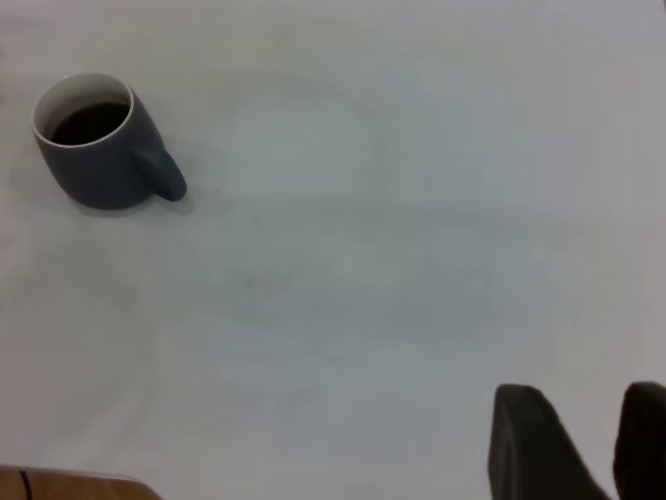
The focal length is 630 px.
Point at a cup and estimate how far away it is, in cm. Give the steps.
Position in the image: (100, 155)
Edges: (53, 176), (152, 121)
Size in the image = sqrt((152 - 53)**2 + (176 - 121)**2) = 113 px
Real size ~ 9.5 cm
Distance = focal length * real size / size in the image = 630 * 9.5 / 113 = 53.0 cm
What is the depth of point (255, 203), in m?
0.57
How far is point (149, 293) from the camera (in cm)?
52.4
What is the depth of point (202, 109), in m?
0.62
